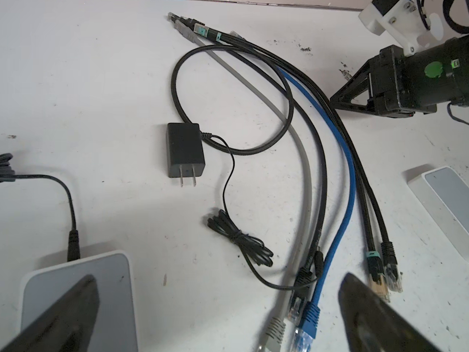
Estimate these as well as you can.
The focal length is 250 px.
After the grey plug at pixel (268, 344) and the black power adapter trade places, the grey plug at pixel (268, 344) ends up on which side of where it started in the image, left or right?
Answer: Left.
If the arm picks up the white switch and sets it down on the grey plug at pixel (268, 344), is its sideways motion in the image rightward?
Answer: Yes.
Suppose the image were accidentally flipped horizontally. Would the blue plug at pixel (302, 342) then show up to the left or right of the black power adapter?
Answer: Left.
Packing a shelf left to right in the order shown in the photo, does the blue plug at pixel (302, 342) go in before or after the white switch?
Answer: After.
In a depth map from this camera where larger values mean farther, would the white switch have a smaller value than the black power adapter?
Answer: Yes.
